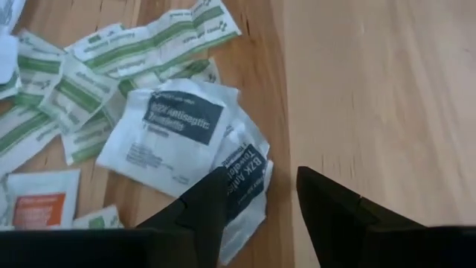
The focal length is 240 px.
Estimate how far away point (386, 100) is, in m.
0.127
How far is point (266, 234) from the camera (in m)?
0.107
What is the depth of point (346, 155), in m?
0.118
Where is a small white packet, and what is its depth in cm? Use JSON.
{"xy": [103, 219], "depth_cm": 10.6}
